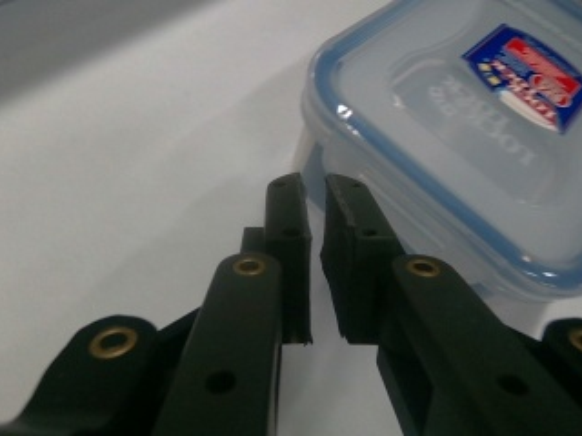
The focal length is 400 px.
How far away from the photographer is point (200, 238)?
12.9cm

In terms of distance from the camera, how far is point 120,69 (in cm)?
15.5

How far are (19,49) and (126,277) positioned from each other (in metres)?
0.10

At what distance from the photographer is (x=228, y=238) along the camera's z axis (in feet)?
0.43

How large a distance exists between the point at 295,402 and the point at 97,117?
11.9cm

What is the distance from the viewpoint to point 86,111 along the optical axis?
14.2 cm

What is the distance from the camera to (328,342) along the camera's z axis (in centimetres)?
12.2

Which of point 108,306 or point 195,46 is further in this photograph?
point 195,46

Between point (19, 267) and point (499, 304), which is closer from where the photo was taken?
point (19, 267)

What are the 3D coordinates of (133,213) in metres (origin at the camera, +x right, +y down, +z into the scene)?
(-0.051, -0.001, 0.128)

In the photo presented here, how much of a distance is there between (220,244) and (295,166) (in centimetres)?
4.2

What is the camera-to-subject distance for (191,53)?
0.17 meters

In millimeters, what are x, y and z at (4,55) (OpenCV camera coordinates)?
(-108, -61, 146)

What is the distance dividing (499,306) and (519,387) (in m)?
0.10

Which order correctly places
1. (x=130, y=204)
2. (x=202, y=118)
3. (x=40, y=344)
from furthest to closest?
(x=202, y=118)
(x=130, y=204)
(x=40, y=344)

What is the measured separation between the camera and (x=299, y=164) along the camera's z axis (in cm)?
14.9

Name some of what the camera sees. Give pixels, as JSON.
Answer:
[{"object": "box", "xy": [484, 117]}]

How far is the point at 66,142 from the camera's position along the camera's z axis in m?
0.14
